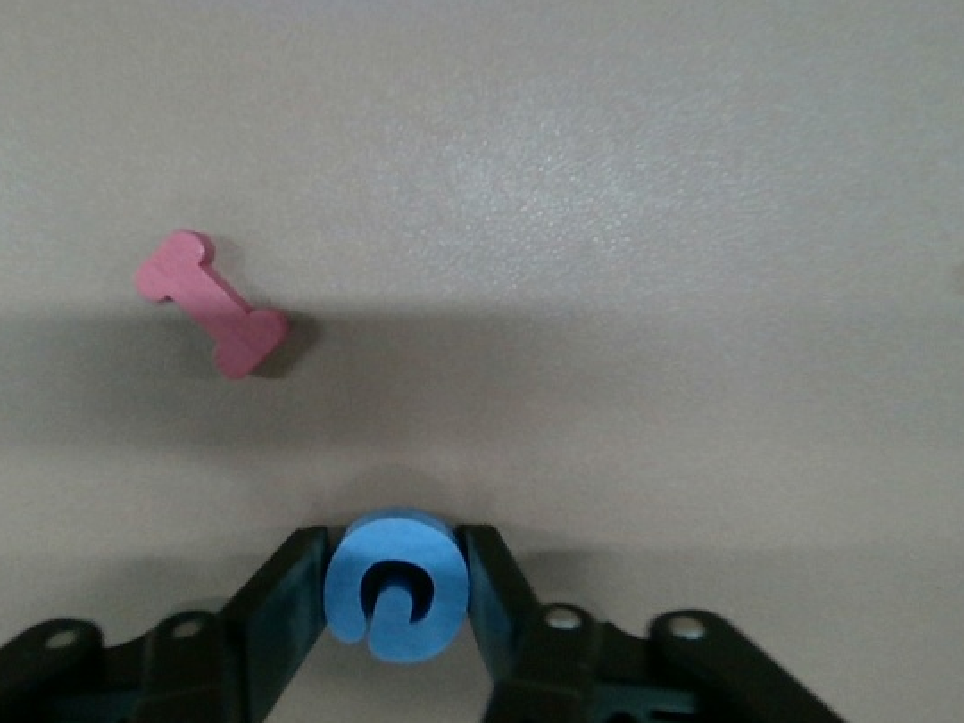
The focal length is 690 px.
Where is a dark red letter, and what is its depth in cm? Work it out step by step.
Pixel: (213, 304)
Edge pixels: (158, 249), (266, 357)
Size in the image = √((266 - 158)² + (357 - 249)²) = 153 px
Actual size ≈ 3.1 cm
Distance from the camera = focal length × actual size / size in the image = 690 × 3.1 / 153 = 14.0 cm
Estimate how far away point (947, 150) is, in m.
0.145
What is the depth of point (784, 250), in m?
0.146
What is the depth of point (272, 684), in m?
0.126
